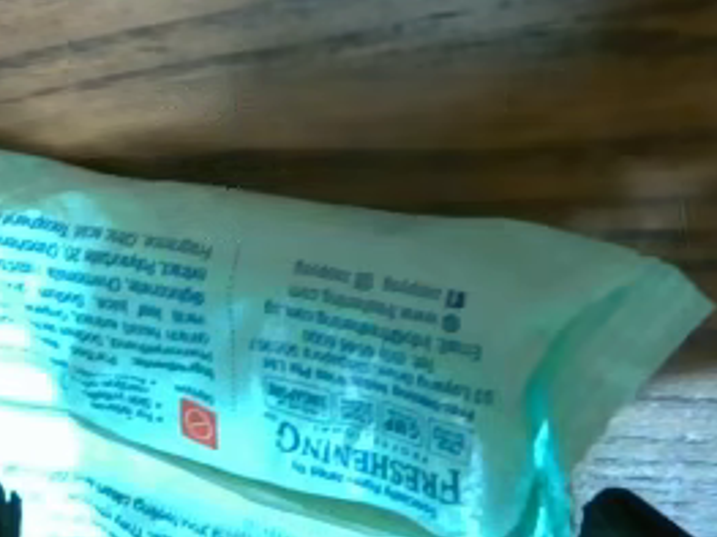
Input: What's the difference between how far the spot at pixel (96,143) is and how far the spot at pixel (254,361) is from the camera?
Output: 0.021 m
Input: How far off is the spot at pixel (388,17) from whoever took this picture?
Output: 0.097 m
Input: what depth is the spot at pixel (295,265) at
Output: 0.091 m
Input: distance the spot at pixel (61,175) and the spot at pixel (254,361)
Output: 0.038 m
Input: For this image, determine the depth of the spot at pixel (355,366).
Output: 0.089 m
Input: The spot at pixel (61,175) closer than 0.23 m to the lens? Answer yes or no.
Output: yes
